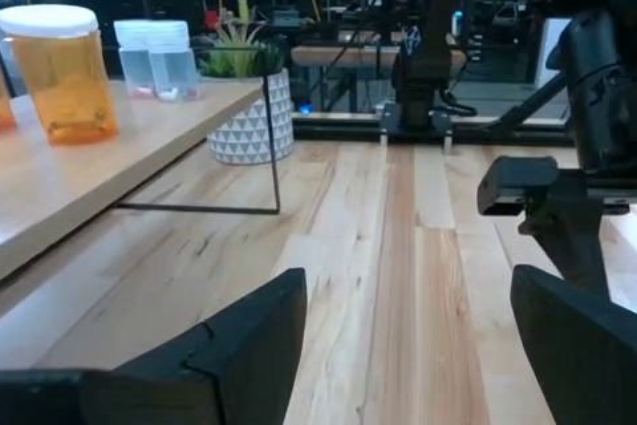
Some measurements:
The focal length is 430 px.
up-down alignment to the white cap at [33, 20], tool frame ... up 7 cm
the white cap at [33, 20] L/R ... left
